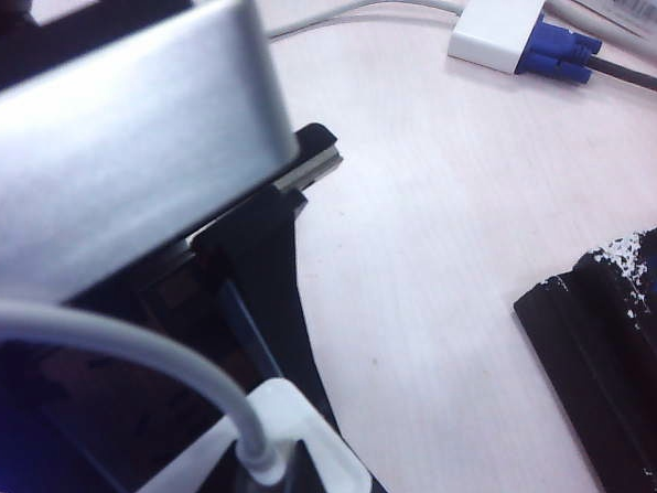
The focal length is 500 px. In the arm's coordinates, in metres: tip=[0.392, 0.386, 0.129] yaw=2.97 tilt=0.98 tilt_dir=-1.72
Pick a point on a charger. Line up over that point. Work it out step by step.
Charger: at (335, 468)
Spot straight below the gripper: (265, 458)
Gap right in the image: about 0.013 m
Gap up in the image: about -0.001 m
Image right, in the arm's axes = (cos(yaw), sin(yaw)) = (cos(2.97), sin(2.97)) = (-0.985, 0.171)
Image up, in the arm's axes = (-sin(yaw), cos(yaw)) = (-0.171, -0.985)
Move = gap right * image right + gap up * image up = 0.013 * (-0.985, 0.171) + (-0.001) * (-0.171, -0.985) = (-0.013, 0.003) m
Target = tip + move = (0.392, 0.386) + (-0.013, 0.003) = (0.379, 0.389) m
Length of the move = sqrt((-0.013)^2 + 0.003^2) = 0.013 m
Lined up before moving (within 0.02 m)? 0.013 < 0.02, so yes
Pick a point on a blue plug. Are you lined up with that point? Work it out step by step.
Blue plug: at (555, 52)
Spot straight below the gripper: (265, 458)
Gap right in the image: about 0.116 m
Gap up in the image: about 0.189 m
Image right, in the arm's axes = (cos(yaw), sin(yaw)) = (cos(2.97), sin(2.97)) = (-0.985, 0.171)
Image up, in the arm's axes = (-sin(yaw), cos(yaw)) = (-0.171, -0.985)
Move = gap right * image right + gap up * image up = 0.116 * (-0.985, 0.171) + 0.189 * (-0.171, -0.985) = (-0.147, -0.166) m
Target = tip + move = (0.392, 0.386) + (-0.147, -0.166) = (0.245, 0.220) m
Length of the move = sqrt((-0.147)^2 + (-0.166)^2) = 0.222 m
Lined up (within 0.02 m)? 0.222 >= 0.02, so no
